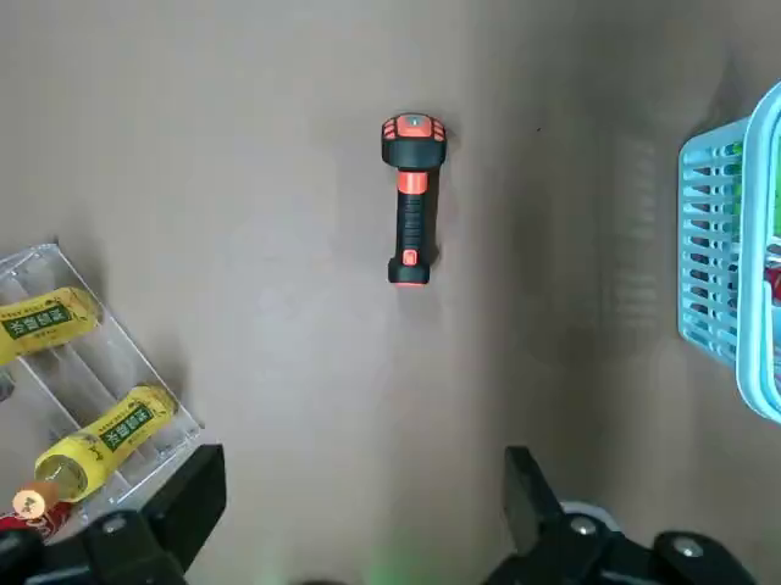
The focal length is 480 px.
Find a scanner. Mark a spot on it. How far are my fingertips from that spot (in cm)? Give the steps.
Where the fingertips would meet: pixel (367, 452), depth ≈ 15.6 cm
Scanner: pixel (408, 202), depth ≈ 51.4 cm
Forward = object depth − fingertip depth = 51.4 − 15.6 = 35.8 cm
Right of the fingertips ≈ 2.5 cm
Down from the fingertips ≈ -15.5 cm
Total distance = √(forward² + right² + down²) = √(35.8² + 2.5² + (-15.5)²) = 39.1 cm
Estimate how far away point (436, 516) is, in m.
0.663
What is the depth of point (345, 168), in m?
0.574
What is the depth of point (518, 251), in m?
0.591
